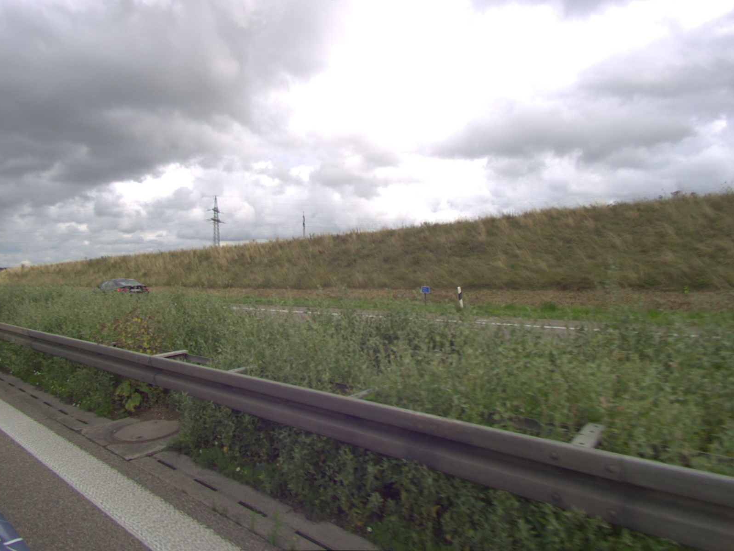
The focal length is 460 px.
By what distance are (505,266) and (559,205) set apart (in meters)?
5.90

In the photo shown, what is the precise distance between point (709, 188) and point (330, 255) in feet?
72.9

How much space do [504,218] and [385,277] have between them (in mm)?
8081

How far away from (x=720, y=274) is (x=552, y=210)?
32.3ft

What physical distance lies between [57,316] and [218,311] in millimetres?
3284

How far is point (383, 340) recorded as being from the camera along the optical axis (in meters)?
10.3

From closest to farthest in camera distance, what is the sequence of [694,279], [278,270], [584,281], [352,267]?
1. [694,279]
2. [584,281]
3. [352,267]
4. [278,270]

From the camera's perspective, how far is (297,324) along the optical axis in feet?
20.1

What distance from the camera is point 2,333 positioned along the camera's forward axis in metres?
7.78

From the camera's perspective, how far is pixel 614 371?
231 cm

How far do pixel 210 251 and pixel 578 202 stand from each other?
115 feet

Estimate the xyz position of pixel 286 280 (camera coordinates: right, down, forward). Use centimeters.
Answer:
(-592, 38, 3334)

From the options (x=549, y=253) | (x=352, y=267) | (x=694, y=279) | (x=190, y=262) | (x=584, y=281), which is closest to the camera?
(x=694, y=279)

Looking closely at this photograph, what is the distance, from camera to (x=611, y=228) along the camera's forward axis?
23304 mm

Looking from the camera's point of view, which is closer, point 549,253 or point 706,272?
point 706,272

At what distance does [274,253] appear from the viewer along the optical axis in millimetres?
39483

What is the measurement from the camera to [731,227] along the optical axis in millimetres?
20022

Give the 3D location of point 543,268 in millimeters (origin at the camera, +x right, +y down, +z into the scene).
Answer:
(8422, -308, 22552)

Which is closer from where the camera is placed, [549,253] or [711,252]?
[711,252]

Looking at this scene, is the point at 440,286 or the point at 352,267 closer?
the point at 440,286

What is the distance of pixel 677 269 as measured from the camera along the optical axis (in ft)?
62.7

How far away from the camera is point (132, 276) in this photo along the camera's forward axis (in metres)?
52.1

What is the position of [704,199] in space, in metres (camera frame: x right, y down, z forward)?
(15.81, -3.46, 22.51)
